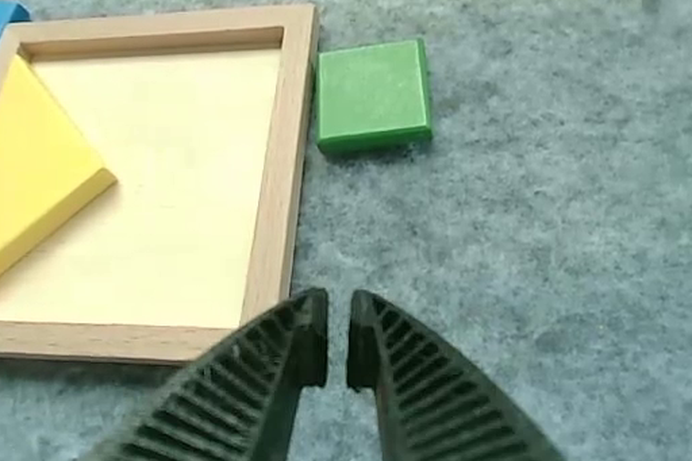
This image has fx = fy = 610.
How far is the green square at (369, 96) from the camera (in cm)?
18.9
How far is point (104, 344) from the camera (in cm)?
16.9
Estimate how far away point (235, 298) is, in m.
0.174
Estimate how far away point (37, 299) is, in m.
0.185
